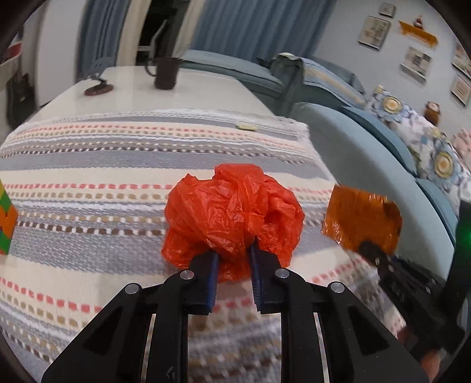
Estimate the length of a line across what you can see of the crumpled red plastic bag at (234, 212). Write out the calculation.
Physical size ~ 8.8 cm
Opposite edges: (229, 281), (238, 163)
Size in the image = sqrt((238 - 229)**2 + (281 - 163)**2) = 118 px
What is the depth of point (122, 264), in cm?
11.5
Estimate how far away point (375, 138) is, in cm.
75.9
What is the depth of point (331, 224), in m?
0.211
